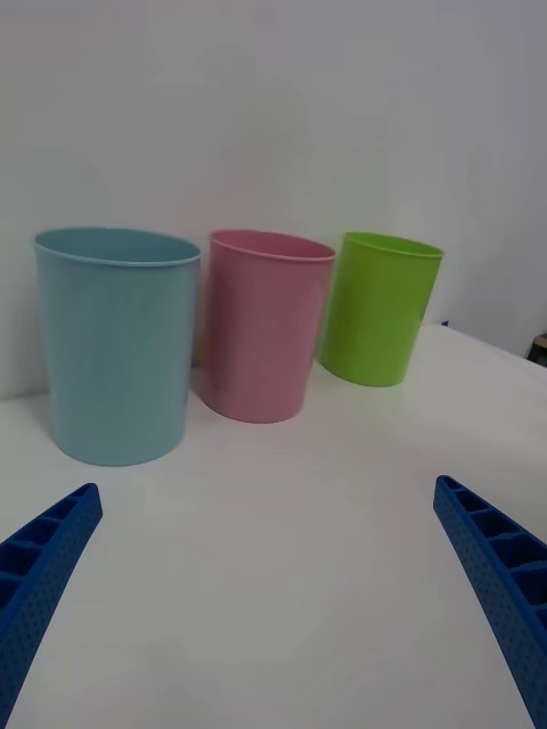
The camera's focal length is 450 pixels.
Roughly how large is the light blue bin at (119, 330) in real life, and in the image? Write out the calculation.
Physical size ≈ 26.2 cm
Edges: (117, 229), (117, 465)
Size in pixels = 465 - 229 = 236 px
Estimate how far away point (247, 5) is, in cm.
51.1
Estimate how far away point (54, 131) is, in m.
0.461
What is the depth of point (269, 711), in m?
0.275
